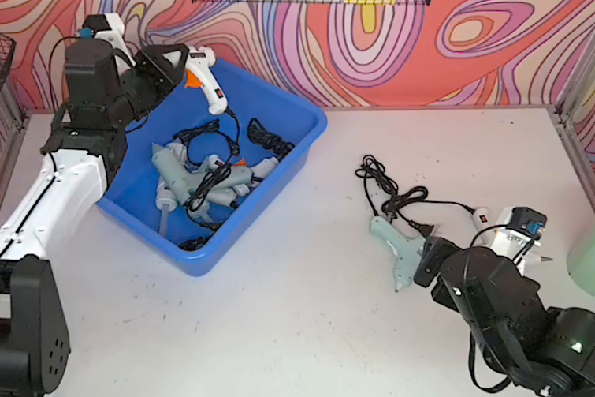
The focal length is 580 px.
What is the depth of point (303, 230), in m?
1.035
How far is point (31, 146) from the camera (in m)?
1.193
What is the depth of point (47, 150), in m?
0.646
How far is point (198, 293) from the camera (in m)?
0.979
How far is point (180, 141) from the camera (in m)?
1.144
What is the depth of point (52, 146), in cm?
65.5
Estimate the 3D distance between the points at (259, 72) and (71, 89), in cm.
57.6
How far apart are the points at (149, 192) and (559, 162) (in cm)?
80.7
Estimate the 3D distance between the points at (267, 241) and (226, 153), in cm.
21.8
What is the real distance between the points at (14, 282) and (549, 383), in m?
0.470
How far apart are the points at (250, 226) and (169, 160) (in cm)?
18.7
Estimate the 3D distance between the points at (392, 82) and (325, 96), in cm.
14.5
